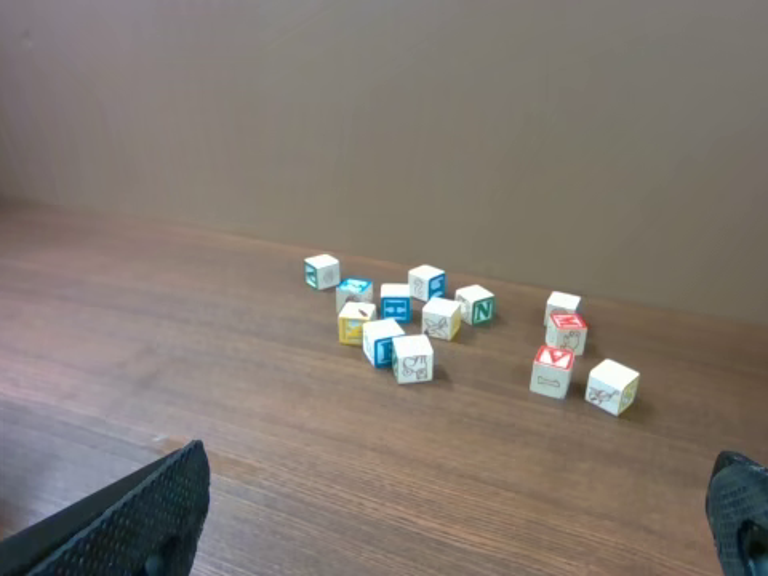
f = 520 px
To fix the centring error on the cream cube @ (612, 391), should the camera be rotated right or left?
Right.
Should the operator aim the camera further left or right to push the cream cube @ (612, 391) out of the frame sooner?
Left.
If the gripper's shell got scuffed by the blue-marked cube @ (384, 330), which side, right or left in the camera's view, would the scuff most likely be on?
Left.
